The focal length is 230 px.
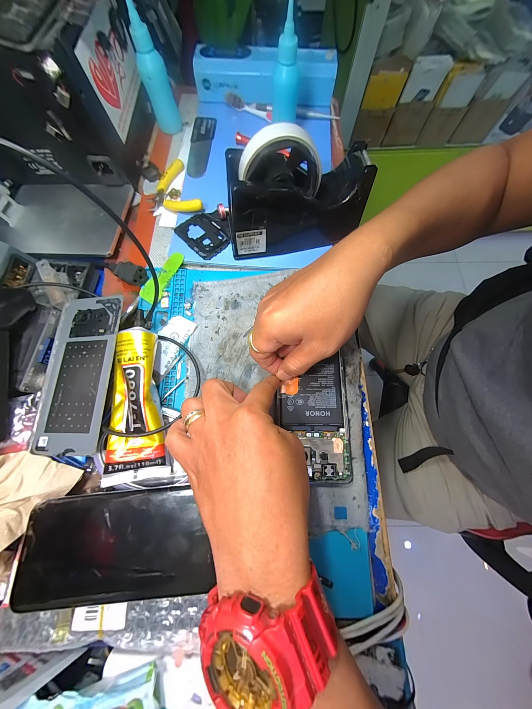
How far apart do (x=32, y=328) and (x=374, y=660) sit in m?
0.44

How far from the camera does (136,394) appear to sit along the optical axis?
215 mm

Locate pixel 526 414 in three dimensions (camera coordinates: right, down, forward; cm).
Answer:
(28.0, 6.4, 24.4)

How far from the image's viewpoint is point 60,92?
0.22 meters

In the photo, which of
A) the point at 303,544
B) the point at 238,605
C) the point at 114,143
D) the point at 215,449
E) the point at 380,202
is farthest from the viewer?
the point at 380,202

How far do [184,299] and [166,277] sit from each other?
3.5 cm

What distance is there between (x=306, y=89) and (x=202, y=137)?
0.574 ft

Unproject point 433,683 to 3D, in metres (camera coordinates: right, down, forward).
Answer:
(0.809, 1.589, 1.096)

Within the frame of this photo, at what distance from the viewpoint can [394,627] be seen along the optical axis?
0.20 meters

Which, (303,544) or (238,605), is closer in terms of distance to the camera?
(238,605)

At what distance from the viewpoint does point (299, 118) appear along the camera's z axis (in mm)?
354

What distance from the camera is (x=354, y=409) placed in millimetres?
242

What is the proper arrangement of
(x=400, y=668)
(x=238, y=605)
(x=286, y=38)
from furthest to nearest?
(x=286, y=38) → (x=400, y=668) → (x=238, y=605)

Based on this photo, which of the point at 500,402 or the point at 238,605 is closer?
the point at 238,605

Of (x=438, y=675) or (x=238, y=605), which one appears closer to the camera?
(x=238, y=605)

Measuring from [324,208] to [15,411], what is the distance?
378 mm

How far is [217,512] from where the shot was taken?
0.480 feet

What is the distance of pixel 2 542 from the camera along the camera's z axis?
0.17m

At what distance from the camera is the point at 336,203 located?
0.25 metres

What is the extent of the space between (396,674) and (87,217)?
57.7 centimetres

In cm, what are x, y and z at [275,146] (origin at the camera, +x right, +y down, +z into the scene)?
(0.9, -18.3, 20.0)

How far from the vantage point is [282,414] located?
0.778 feet

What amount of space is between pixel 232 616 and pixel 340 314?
184 millimetres
